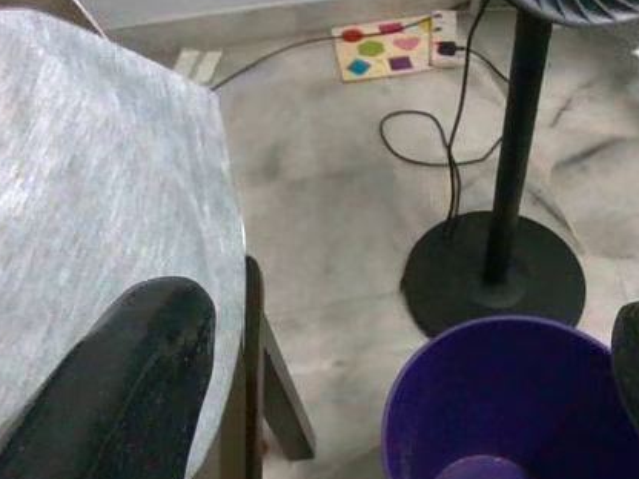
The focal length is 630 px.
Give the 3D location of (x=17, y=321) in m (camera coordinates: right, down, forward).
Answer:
(-0.095, 0.026, 0.204)

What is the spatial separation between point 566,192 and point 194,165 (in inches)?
38.19

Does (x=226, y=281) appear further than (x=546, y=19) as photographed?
No

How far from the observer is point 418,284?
1009mm

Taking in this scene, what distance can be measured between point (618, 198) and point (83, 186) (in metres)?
1.077

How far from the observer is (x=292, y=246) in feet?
3.611

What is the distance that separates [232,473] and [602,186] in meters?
1.010

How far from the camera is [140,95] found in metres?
0.302

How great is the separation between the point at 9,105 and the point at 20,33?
0.145 feet

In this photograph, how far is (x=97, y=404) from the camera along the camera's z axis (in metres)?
0.066

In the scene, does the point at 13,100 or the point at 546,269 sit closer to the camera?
the point at 13,100

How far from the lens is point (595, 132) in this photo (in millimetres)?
1209

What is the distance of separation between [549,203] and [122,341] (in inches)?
44.52

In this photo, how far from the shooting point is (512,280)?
0.986m

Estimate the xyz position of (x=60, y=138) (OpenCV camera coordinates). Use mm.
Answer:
(-92, -35, 234)

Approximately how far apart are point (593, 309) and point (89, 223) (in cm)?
91.1

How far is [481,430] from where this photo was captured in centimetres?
79.5

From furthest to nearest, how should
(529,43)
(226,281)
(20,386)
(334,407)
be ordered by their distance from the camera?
(334,407), (529,43), (226,281), (20,386)

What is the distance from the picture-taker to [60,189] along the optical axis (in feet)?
0.740

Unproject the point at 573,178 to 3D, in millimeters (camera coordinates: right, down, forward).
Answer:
(476, -114, 1143)

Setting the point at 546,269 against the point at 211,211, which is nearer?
the point at 211,211

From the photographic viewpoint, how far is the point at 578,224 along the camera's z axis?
1079 millimetres

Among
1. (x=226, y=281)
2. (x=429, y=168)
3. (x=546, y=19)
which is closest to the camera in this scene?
(x=226, y=281)
